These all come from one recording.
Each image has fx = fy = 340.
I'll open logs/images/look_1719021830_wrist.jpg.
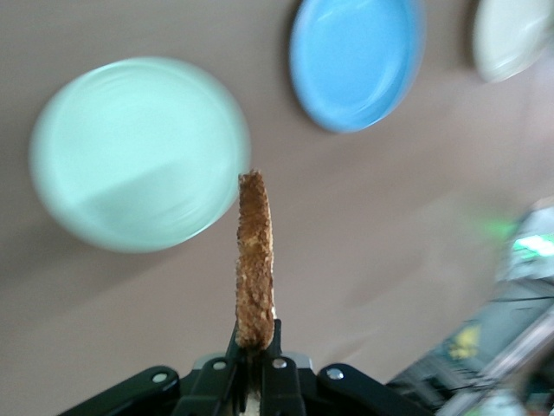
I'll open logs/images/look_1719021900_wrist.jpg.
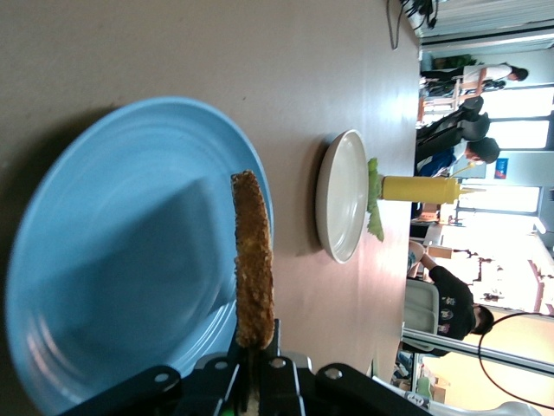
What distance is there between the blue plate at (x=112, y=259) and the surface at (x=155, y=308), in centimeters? 5.0 centimetres
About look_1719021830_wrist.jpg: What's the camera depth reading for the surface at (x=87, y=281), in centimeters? Maybe 39.0 centimetres.
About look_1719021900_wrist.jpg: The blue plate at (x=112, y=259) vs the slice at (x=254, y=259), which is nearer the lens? The slice sits closer.
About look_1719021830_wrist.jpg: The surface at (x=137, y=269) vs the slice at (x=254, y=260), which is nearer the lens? the slice at (x=254, y=260)
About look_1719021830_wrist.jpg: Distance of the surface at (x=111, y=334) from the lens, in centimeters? Roughly 43.0 centimetres.
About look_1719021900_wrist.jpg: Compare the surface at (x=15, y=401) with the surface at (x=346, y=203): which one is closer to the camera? The surface at (x=15, y=401), by the look of it.
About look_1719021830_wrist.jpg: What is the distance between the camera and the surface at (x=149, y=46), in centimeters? About 33.3 centimetres from the camera.
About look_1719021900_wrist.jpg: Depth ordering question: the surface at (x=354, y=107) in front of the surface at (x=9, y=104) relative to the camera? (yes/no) no
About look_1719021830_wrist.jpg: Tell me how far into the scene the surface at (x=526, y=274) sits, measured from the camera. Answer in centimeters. Depth: 95.0 centimetres.
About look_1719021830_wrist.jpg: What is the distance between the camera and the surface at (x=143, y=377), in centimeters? It's 10.9 centimetres away.
